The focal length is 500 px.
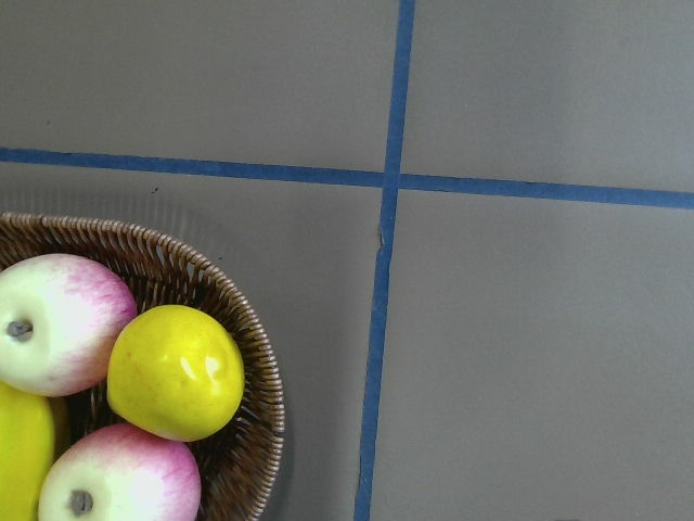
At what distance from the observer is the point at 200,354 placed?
26.1cm

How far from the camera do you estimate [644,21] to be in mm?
310

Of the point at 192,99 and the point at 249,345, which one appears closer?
the point at 249,345

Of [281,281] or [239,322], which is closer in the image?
[239,322]

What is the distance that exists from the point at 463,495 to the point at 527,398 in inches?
2.91

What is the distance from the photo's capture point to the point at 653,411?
0.31 metres

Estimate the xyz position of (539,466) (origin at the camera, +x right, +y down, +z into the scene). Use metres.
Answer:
(0.120, 0.131, 0.316)

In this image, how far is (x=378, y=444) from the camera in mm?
324

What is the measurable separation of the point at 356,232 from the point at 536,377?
14.6 cm

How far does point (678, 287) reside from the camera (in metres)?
0.31

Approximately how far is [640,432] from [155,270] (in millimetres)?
318

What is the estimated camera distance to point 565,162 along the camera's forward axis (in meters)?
0.31

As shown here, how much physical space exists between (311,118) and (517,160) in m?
0.14

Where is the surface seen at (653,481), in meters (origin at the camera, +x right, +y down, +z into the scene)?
(0.189, 0.138, 0.310)

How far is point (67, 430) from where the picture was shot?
31.3 cm

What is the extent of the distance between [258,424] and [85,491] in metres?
0.09

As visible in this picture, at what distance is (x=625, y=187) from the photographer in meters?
0.31

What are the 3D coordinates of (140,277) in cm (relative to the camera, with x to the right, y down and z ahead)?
(-13.4, 1.2, 32.2)

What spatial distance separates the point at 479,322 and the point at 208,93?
233 mm

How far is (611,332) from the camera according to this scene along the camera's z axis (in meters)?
0.31

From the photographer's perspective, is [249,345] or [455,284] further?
[455,284]
